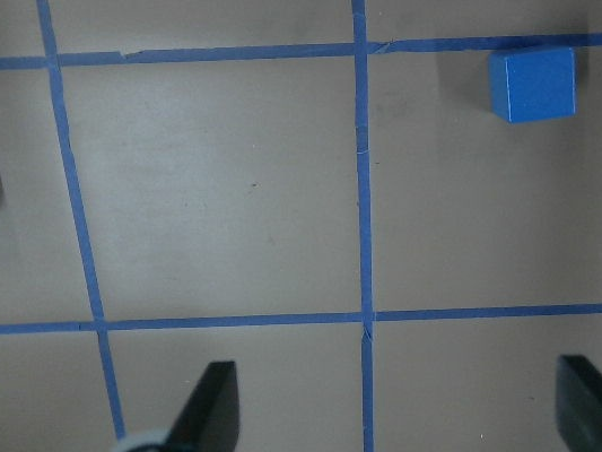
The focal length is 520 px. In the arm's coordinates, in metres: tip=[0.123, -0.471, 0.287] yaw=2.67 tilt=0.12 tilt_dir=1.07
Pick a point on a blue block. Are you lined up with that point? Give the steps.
Blue block: at (531, 79)
Going straight down, the gripper lands at: (370, 175)
Error right in the picture ≈ 0.115 m
Error up in the picture ≈ 0.080 m
Picture right, in the arm's axes = (cos(yaw), sin(yaw)) = (cos(2.67), sin(2.67)) = (-0.891, 0.454)
Picture up, in the arm's axes = (-sin(yaw), cos(yaw)) = (-0.454, -0.891)
Move = error right × picture right + error up × picture up = 0.115 × (-0.891, 0.454) + 0.080 × (-0.454, -0.891) = (-0.139, -0.019) m
Target = tip + move = (0.123, -0.471) + (-0.139, -0.019) = (-0.016, -0.490) m
Length of the move = √((-0.139)² + (-0.019)²) = 0.140 m
Lined up (within 0.02 m)? 0.140 ≥ 0.02, so no
